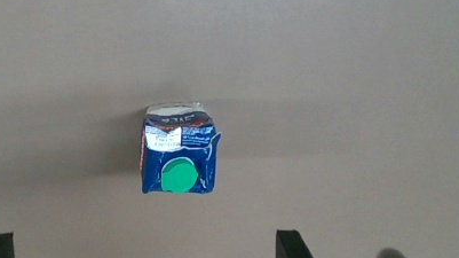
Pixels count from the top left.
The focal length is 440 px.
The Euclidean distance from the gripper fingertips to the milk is 0.242 m.
